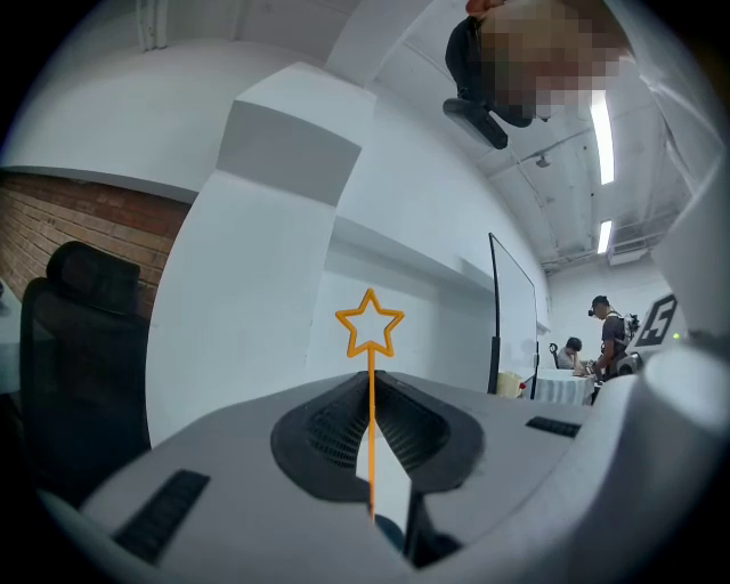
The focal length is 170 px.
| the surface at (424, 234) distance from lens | 75.1 cm |
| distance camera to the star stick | 71.6 cm |
